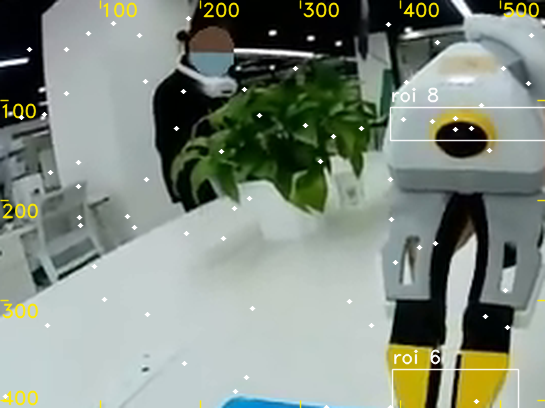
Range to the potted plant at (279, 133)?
around 733 mm

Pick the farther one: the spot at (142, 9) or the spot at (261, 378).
the spot at (142, 9)

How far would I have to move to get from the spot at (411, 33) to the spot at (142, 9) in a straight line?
around 3556 mm

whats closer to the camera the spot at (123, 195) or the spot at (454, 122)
the spot at (454, 122)

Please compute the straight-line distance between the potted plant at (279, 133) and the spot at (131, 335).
around 403 mm

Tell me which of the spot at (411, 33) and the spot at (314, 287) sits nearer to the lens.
the spot at (314, 287)

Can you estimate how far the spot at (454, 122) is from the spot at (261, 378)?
around 324 mm

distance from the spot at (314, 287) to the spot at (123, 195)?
around 2757 mm

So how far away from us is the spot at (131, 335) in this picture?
around 567 mm

